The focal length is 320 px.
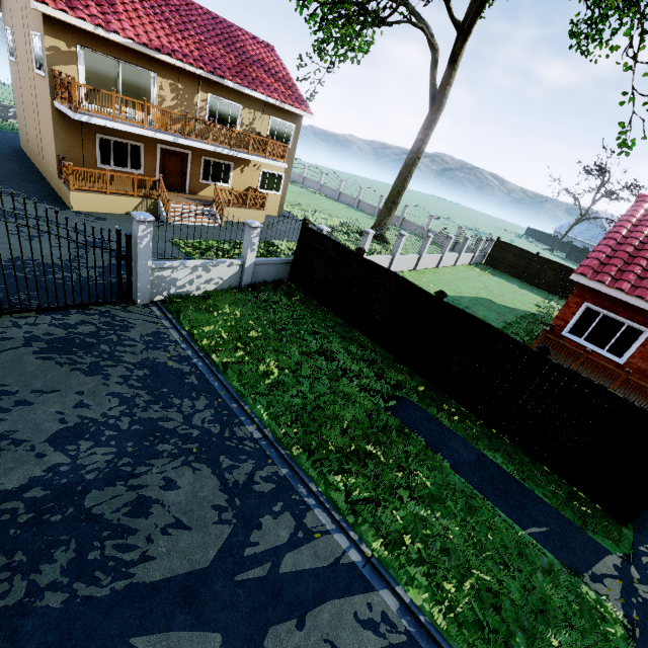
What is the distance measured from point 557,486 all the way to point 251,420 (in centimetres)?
704

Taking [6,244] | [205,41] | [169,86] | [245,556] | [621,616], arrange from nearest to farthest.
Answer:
[245,556]
[621,616]
[6,244]
[169,86]
[205,41]

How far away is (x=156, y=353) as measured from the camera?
7.68 m

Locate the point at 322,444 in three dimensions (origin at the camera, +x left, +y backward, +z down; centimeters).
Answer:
(3, -674, 252)

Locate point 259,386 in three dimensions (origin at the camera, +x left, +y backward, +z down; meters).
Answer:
(1.50, -7.56, 1.45)

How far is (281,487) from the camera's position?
18.7ft

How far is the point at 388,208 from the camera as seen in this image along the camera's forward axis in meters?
24.7

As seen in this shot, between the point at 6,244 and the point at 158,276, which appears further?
the point at 6,244

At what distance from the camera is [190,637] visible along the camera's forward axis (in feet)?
12.4

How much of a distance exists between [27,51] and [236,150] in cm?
946

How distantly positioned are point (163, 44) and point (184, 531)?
18.8 m

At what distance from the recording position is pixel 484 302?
18625 mm

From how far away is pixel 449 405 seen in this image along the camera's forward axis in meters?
8.95

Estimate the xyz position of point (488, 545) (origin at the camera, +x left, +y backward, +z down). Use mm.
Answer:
(-2908, -5727, 3910)

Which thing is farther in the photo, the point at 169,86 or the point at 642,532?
the point at 169,86

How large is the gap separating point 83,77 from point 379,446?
1818 centimetres

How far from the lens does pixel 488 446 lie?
26.2 feet

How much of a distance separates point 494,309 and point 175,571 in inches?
719

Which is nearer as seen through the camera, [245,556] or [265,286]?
[245,556]

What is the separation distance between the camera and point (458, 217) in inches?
2889

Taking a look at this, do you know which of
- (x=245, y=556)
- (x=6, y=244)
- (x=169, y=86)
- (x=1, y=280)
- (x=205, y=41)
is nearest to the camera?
(x=245, y=556)

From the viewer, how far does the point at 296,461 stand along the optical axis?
6.25m

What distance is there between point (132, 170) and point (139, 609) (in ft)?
59.4
